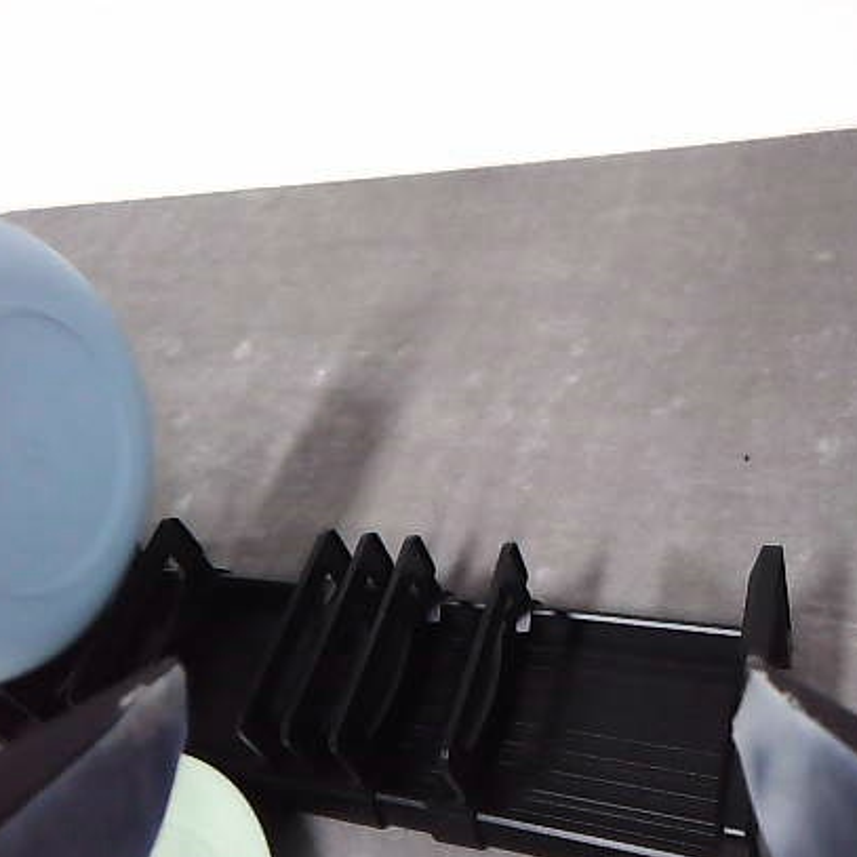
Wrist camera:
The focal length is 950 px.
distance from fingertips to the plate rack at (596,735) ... 31 cm
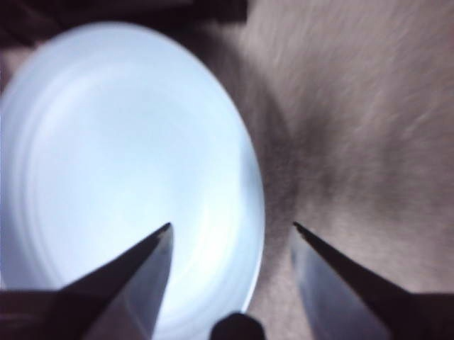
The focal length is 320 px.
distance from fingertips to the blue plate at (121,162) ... 11 cm
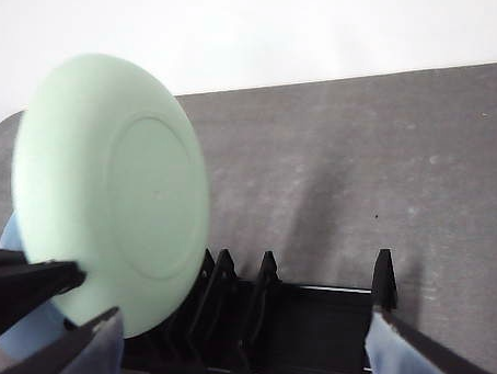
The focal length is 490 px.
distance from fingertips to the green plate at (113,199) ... 23 cm
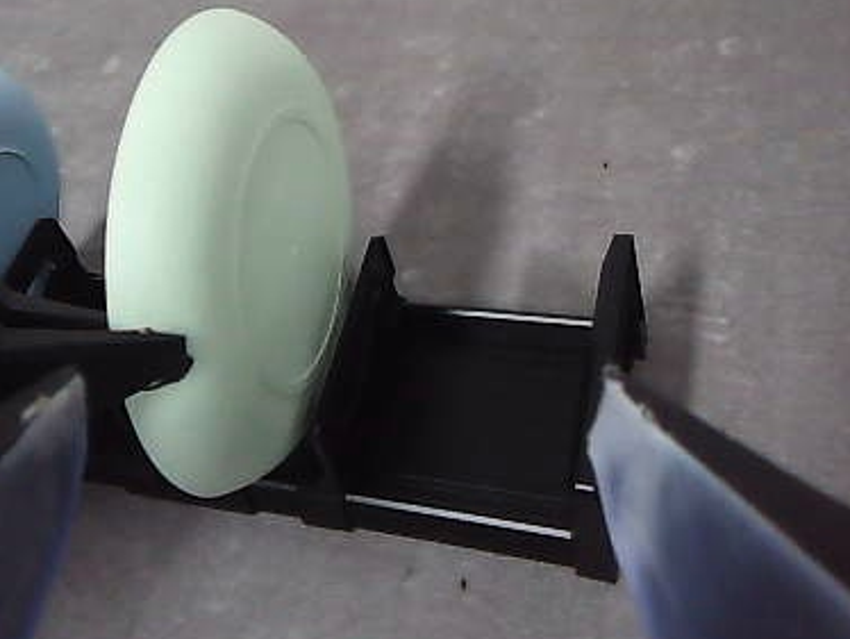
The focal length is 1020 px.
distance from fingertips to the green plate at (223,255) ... 22 cm
